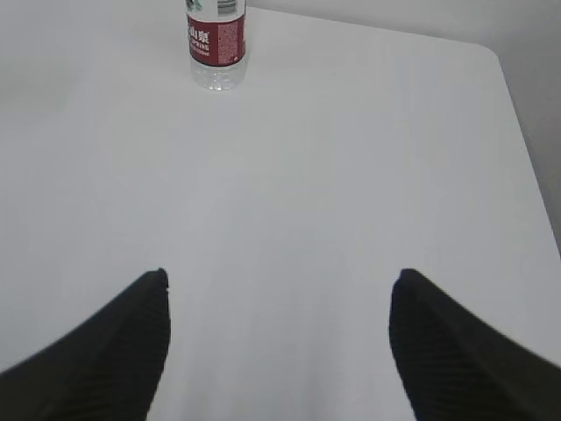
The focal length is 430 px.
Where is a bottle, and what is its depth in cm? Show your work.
Pixel: (215, 21)
Edges: (189, 45), (244, 45)
Size in pixels = 244 - 189 = 55 px
Real size ≈ 6.0 cm
Distance from the camera = focal length * real size / size in pixels = 430 * 6.0 / 55 = 46.9 cm
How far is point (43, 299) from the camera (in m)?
0.33
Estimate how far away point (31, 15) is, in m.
0.56
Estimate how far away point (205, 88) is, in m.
0.51
